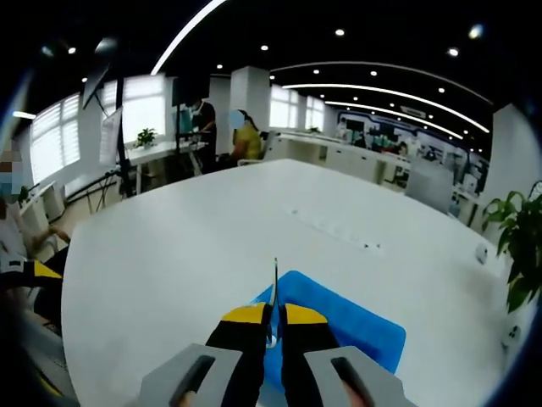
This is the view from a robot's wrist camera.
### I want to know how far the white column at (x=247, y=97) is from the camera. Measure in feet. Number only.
10.5

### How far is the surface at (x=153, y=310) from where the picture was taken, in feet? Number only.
0.6

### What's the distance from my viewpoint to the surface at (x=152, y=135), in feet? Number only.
7.4

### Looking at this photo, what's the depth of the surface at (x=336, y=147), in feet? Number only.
7.7

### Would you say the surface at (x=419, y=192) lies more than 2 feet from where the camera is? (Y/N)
Y

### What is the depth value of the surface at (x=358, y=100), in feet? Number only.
14.3

